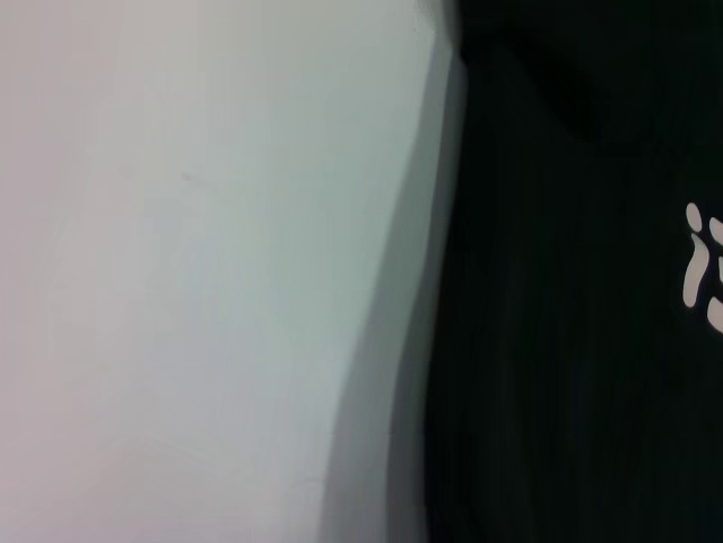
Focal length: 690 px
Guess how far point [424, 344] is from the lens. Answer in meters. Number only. 0.199
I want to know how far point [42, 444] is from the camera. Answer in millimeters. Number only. 133
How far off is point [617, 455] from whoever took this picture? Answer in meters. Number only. 0.243
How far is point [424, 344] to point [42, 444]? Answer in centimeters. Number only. 10.5
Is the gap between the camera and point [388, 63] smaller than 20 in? yes
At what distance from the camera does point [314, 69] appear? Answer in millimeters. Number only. 187
